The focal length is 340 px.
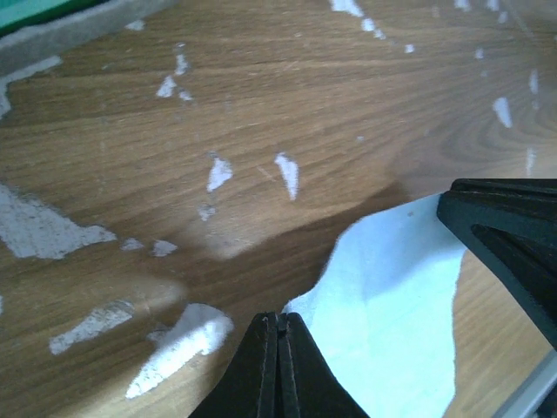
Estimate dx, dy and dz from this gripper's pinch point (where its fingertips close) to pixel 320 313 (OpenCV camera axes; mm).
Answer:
(16, 4, 33)

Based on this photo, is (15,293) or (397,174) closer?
(15,293)

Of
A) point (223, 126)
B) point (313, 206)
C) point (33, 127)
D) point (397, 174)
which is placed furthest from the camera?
point (397, 174)

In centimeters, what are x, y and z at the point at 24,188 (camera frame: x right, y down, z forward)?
(-5.5, -0.5, 7.3)

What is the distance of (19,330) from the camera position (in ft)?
0.254

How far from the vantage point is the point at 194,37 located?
0.285 feet

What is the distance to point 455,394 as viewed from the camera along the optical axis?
0.202 metres

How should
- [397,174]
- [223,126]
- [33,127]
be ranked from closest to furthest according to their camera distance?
1. [33,127]
2. [223,126]
3. [397,174]

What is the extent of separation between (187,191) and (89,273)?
32 mm

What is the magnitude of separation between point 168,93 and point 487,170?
16.5 centimetres

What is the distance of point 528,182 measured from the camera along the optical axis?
117 mm

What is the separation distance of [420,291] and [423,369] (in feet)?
0.156

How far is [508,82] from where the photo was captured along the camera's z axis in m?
0.173

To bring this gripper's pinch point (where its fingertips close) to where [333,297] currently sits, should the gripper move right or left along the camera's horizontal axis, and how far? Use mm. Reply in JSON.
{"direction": "right", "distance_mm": 21}

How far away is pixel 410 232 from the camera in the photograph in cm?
14.7

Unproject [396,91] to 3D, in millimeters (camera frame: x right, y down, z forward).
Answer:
(46, -46, 130)

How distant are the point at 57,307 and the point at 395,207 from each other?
0.388 feet

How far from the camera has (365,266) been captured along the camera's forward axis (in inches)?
5.40

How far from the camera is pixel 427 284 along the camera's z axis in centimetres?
16.4

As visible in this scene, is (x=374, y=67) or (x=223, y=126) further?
(x=374, y=67)

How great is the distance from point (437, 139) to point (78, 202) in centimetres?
13.9

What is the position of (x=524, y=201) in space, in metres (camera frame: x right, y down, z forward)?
(0.082, -0.004, 0.112)

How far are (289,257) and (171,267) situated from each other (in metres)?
0.040

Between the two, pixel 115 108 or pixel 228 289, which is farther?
pixel 228 289

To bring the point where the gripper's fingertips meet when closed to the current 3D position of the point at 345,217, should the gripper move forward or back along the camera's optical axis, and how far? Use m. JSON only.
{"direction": "forward", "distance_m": 0.032}

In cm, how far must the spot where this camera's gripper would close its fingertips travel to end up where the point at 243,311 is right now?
1.9

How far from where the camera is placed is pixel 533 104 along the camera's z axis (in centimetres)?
19.1
